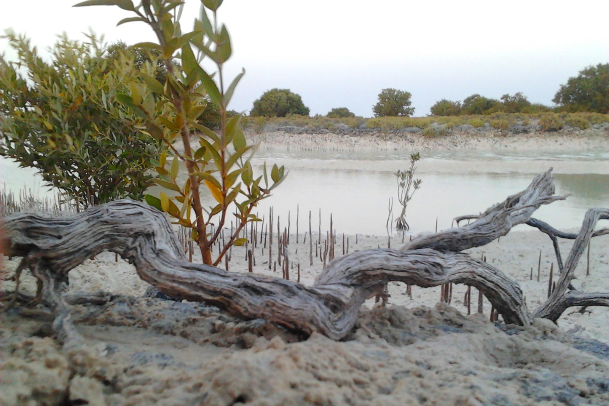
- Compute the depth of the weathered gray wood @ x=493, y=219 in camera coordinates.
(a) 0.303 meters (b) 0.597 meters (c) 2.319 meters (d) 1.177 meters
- d
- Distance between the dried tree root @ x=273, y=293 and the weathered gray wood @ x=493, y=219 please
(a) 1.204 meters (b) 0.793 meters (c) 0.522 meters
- c
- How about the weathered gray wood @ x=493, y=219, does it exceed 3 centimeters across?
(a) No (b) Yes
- b
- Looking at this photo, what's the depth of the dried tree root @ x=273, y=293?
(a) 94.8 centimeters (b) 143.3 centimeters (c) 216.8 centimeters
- a
